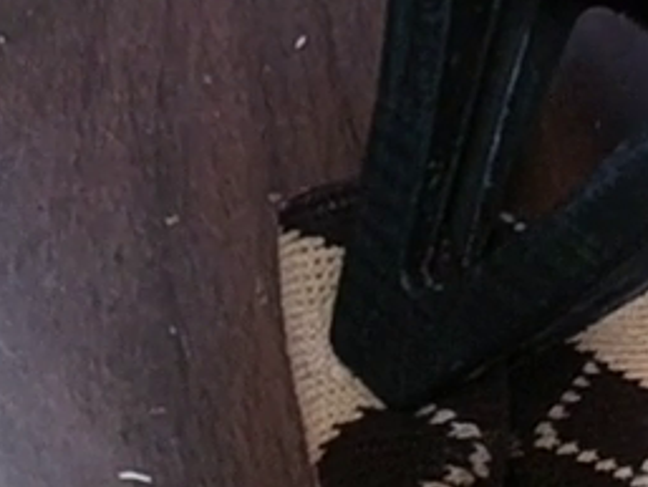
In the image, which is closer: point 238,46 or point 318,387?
point 318,387

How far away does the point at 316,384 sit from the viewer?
119mm

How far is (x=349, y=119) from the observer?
0.139 m

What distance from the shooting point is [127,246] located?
12.4cm

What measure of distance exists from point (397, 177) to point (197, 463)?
4.8 cm

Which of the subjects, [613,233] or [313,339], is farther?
[313,339]

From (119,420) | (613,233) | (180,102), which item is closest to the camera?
(613,233)

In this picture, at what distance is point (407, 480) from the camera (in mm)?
111

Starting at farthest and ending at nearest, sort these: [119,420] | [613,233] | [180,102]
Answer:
[180,102] > [119,420] > [613,233]

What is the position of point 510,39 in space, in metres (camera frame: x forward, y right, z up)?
(0.105, 0.024, 0.026)

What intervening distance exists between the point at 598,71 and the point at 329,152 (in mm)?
56

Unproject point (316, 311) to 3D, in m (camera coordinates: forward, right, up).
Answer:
(0.122, -0.001, -0.010)

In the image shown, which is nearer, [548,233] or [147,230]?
[548,233]

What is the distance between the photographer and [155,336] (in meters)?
0.120

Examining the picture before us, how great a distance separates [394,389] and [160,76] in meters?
0.064

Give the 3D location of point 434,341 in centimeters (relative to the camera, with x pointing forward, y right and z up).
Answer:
(10.1, 1.3, -1.2)

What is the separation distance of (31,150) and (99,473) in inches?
1.94

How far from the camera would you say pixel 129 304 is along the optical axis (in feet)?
0.396

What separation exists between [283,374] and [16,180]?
4.9 centimetres

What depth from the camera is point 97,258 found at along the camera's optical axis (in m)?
0.122

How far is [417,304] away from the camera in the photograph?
0.102 meters

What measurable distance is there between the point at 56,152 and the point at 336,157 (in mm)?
44

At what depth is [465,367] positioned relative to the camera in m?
0.100
